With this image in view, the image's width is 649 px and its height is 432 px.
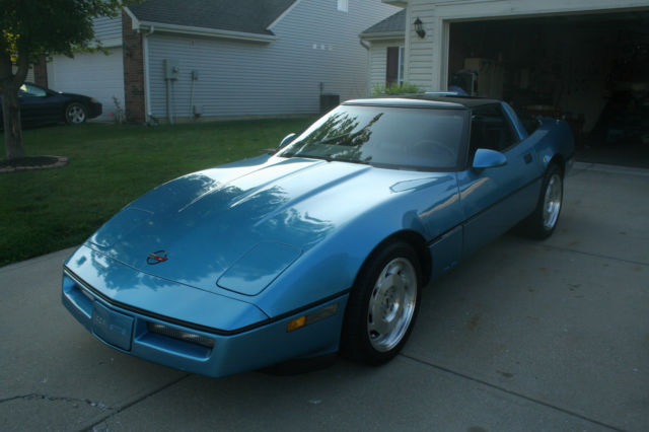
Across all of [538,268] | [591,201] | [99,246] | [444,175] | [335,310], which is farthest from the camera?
[591,201]

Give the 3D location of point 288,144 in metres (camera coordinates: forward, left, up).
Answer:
(4.55, 0.30, 0.60)

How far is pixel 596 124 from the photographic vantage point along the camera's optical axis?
14.6 metres

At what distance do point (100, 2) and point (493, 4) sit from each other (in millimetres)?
6744

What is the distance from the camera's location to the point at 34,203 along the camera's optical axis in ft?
20.7

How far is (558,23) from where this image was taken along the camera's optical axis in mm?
12594

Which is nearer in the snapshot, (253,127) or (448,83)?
(448,83)

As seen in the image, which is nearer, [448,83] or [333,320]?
[333,320]

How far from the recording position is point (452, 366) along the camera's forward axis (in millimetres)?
3047

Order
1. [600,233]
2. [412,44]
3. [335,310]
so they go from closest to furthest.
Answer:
[335,310] < [600,233] < [412,44]

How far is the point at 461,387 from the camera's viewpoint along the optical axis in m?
2.83

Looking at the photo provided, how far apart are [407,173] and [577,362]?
1523 millimetres

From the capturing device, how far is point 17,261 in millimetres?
4699

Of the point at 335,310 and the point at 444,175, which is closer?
the point at 335,310

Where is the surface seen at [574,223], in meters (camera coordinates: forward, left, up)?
(6.01, -2.75, -0.08)

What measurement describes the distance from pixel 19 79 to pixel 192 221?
292 inches

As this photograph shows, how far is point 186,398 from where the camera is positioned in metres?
2.74

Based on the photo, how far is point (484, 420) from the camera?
2553 mm

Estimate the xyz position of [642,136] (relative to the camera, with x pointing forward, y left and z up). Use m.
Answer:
(13.22, -7.70, 1.93)

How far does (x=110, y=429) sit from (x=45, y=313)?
1.56 metres

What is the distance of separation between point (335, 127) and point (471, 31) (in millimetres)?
9167

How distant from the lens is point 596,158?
1053 centimetres

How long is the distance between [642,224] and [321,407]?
4.81 metres
